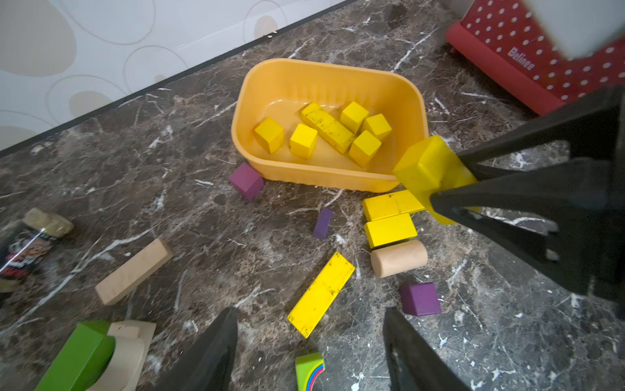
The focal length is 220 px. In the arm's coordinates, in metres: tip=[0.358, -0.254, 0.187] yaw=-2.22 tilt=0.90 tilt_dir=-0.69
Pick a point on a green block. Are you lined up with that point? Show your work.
Green block: pixel (79, 364)
Where the gripper would land, going straight down: (302, 309)
Offset right in the image ≈ -0.206 m
Offset up in the image ≈ -0.042 m
Image right, in the arm's axes = (cos(yaw), sin(yaw)) = (cos(-2.22), sin(-2.22)) = (-0.605, -0.797)
Image up, in the arm's axes = (-sin(yaw), cos(yaw)) = (0.797, -0.605)
Move = offset right · image right + offset up · image up = -0.206 · (-0.605, -0.797) + (-0.042) · (0.797, -0.605) = (0.091, 0.190) m
New position = tip + move = (0.358, -0.254) + (0.091, 0.190) = (0.449, -0.064) m
Length of the move = √(0.091² + 0.190²) = 0.211 m
Lined up (within 0.02 m)? 0.211 ≥ 0.02, so no
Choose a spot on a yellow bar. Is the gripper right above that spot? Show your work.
Yellow bar: pixel (320, 295)
Where the gripper would land, going straight down: (302, 309)
Offset right in the image ≈ 0.020 m
Offset up in the image ≈ 0.012 m
Image right, in the arm's axes = (cos(yaw), sin(yaw)) = (cos(-2.22), sin(-2.22)) = (-0.605, -0.797)
Image up, in the arm's axes = (-sin(yaw), cos(yaw)) = (0.797, -0.605)
Move = offset right · image right + offset up · image up = 0.020 · (-0.605, -0.797) + 0.012 · (0.797, -0.605) = (-0.003, -0.023) m
New position = tip + move = (0.358, -0.254) + (-0.003, -0.023) = (0.355, -0.277) m
Length of the move = √((-0.003)² + (-0.023)²) = 0.023 m
Lined up (within 0.02 m)? 0.023 ≥ 0.02, so no
